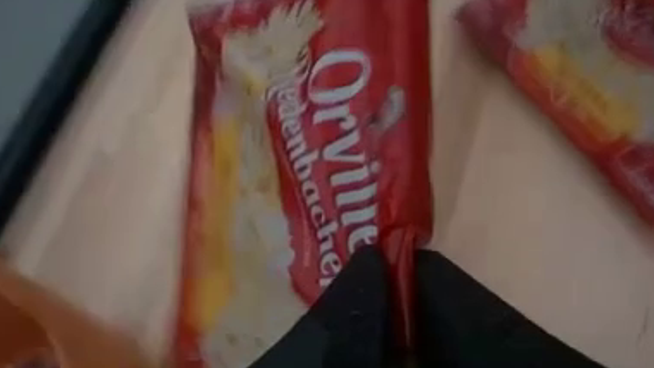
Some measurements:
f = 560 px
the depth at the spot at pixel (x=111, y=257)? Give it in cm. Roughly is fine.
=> 32 cm.
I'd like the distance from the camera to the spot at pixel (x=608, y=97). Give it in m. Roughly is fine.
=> 0.25 m.
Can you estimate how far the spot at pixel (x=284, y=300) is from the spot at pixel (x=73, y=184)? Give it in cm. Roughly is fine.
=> 27 cm.
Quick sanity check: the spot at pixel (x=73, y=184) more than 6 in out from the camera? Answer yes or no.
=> Yes.
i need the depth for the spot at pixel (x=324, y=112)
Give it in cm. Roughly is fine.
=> 13 cm.
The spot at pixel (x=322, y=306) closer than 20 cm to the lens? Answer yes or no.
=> Yes.
